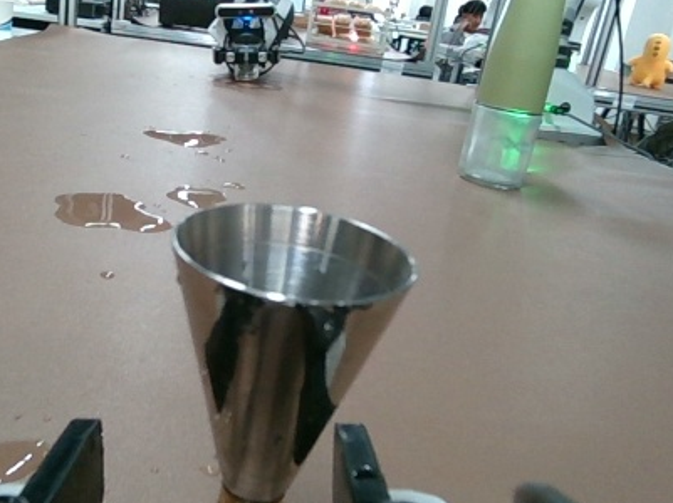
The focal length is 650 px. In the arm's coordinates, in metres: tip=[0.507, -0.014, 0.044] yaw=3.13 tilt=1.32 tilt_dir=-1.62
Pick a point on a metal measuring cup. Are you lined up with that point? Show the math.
Metal measuring cup: pixel (291, 339)
Where the gripper would land, going straight down: (216, 472)
Gap right in the picture ≈ 0.009 m
Gap up in the picture ≈ -0.034 m, ignoring height (the point only appears above the landing spot because of the viewpoint)
Picture right, in the arm's axes = (cos(yaw), sin(yaw)) = (cos(3.13), sin(3.13)) = (-1.000, 0.012)
Picture up, in the arm's axes = (-sin(yaw), cos(yaw)) = (-0.012, -1.000)
Move = gap right · picture right + gap up · picture up = 0.009 · (-1.000, 0.012) + (-0.034) · (-0.012, -1.000) = (-0.009, 0.034) m
New position = tip + move = (0.507, -0.014) + (-0.009, 0.034) = (0.498, 0.020) m
Distance to move = √((-0.009)² + 0.034²) = 0.035 m
Lined up (within 0.02 m)? 0.035 ≥ 0.02, so no
